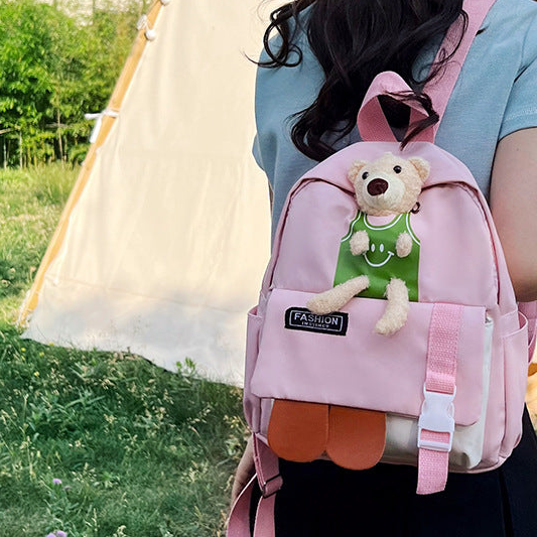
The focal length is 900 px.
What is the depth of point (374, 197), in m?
0.941
